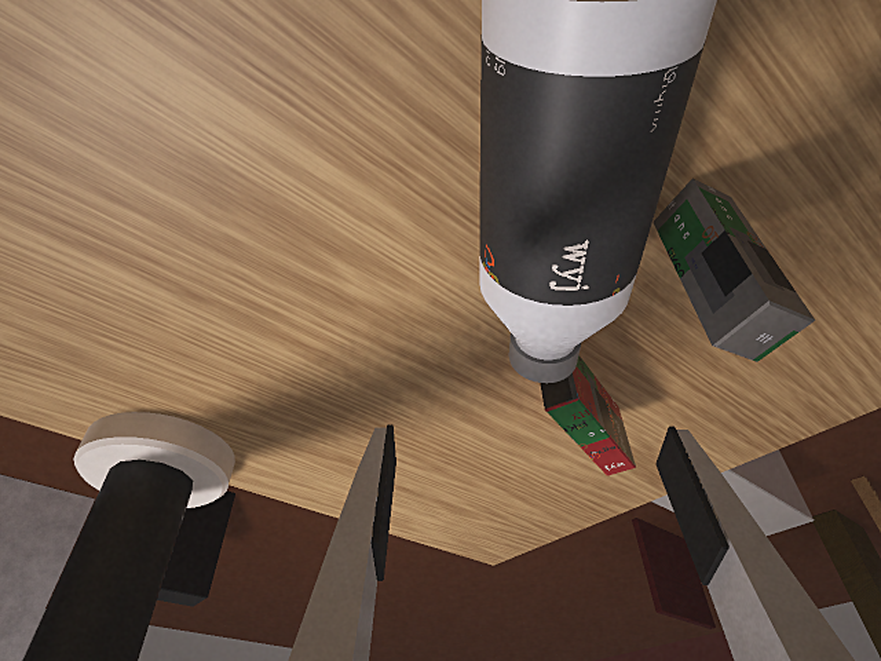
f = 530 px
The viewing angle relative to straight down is 47 degrees.
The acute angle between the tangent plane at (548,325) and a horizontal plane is 14 degrees.
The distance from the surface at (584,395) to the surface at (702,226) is 10 cm.
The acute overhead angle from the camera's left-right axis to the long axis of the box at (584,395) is 56 degrees.
